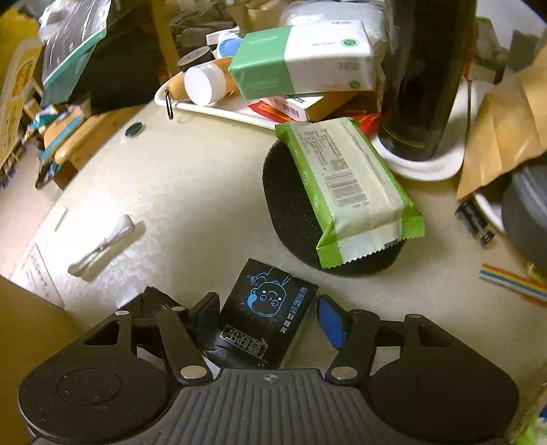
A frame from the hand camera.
Q1. Of the black flask near (424, 75) and the white tray near (427, 168), which one is farther from the camera? Answer in a sentence.
A1. Of the pair the white tray near (427, 168) and the black flask near (424, 75), the one farther out is the white tray.

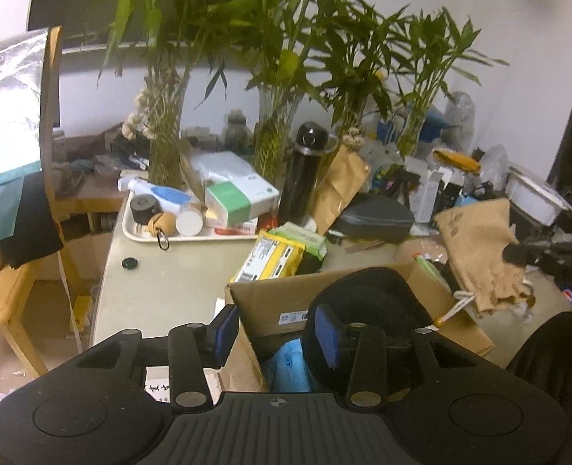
Q2. Of the black flask near (304, 174) and the black cushion near (372, 297), which one is farther from the camera? Answer in a sentence.
A2. Of the pair the black cushion near (372, 297) and the black flask near (304, 174), the one farther out is the black flask.

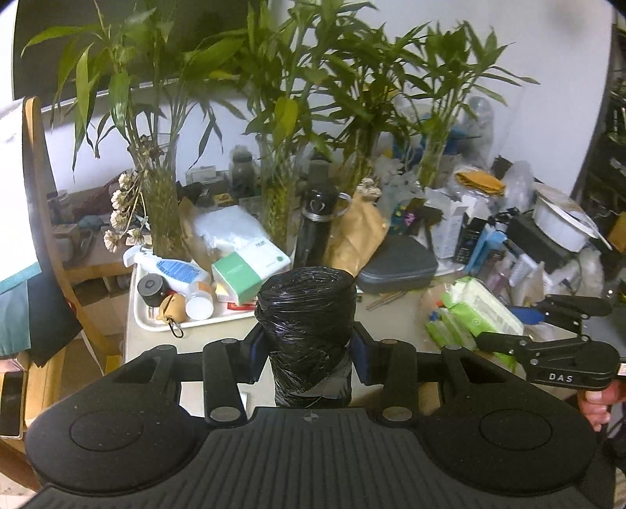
Q3. Of the grey zip case near (399, 266) and the white tray near (155, 324), which one is farther from the camera? Answer in a sentence.
A3. Of the pair the white tray near (155, 324) and the grey zip case near (399, 266), the one farther out is the grey zip case.

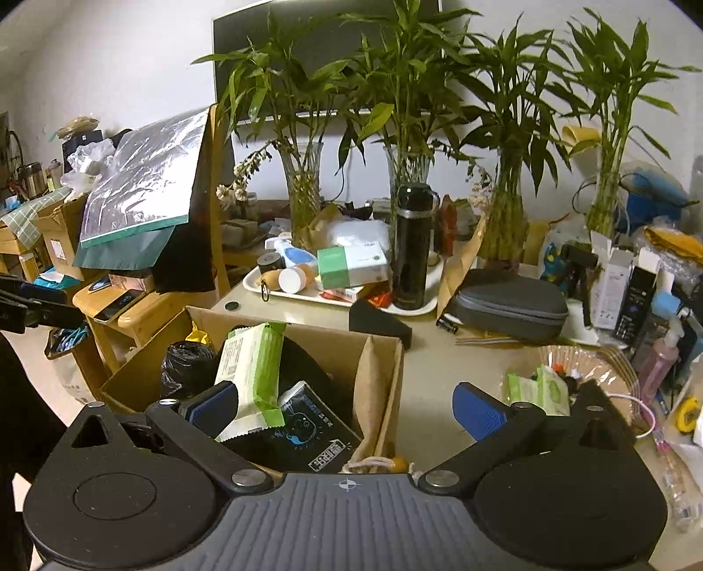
Q4. Of the dark printed pack near (317, 422) and the point at (194, 285), which one is farther from the camera? Answer in a sentence.
A4. Of the pair the point at (194, 285) and the dark printed pack near (317, 422), the one farther out is the point at (194, 285).

